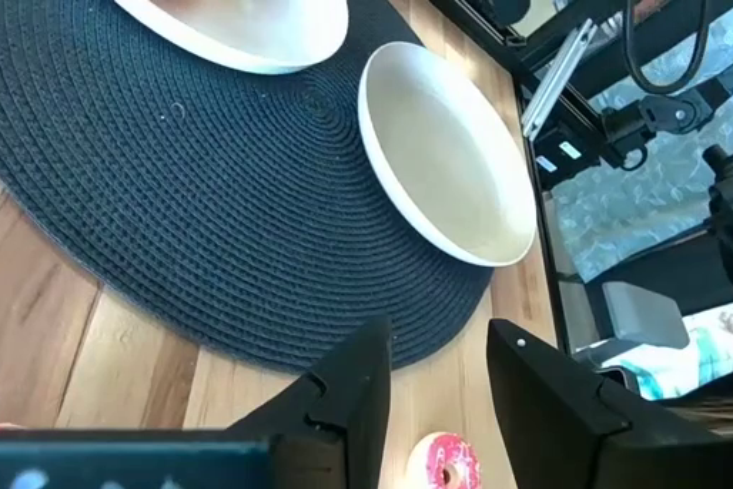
In camera terms, does the TCP go up or down to point at the pink donut at (442, 464)?
=> Down.
Is the gripper lined up with the round white plate at (447, 158) to within 4 centimetres? Write 1 for yes and 0 for no.
=> 1
how much further does the gripper need to advance to be level with the pink donut at (442, 464)
=> The pink donut at (442, 464): 10.9 centimetres.
How far ahead of the fingertips, along the approach axis, is the round white plate at (447, 158)?
=> Close to 31.7 centimetres.
